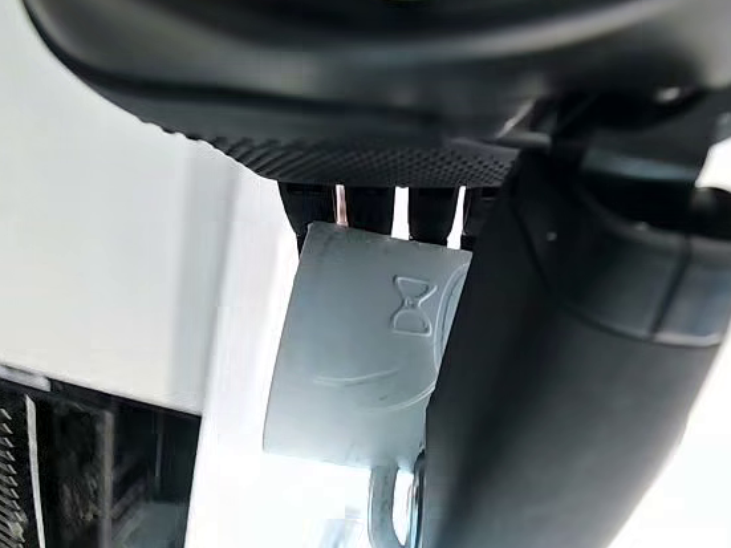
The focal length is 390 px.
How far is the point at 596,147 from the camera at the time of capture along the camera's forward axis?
1.71 inches

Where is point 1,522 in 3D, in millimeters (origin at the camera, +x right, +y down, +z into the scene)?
(-487, 333, 543)

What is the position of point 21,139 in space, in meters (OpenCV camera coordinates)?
(-0.272, -0.106, 0.350)

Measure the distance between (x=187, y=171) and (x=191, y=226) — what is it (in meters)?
0.04

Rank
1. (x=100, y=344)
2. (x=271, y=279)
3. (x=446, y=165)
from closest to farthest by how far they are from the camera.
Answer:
(x=446, y=165) → (x=271, y=279) → (x=100, y=344)

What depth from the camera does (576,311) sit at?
0.129ft

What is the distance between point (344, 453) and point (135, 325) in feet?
1.19

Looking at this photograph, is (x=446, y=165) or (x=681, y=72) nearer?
(x=681, y=72)

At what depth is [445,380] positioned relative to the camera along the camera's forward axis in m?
0.06

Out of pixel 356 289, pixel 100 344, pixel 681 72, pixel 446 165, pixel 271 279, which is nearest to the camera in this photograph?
pixel 681 72

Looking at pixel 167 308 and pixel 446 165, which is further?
pixel 167 308

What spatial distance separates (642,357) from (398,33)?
0.137ft

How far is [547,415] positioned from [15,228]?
1.540ft

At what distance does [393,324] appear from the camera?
96 millimetres

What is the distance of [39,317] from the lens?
1.338 feet

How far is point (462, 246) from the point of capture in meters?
0.12

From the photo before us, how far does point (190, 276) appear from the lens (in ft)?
1.18

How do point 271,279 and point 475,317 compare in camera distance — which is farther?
point 271,279

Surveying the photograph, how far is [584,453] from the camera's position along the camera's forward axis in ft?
0.15

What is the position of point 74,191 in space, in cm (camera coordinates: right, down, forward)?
(-23.6, -6.6, 35.6)

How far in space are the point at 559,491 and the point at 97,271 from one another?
422 mm

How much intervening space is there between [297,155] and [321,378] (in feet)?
0.16

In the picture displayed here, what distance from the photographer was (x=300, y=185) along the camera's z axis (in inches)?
4.83
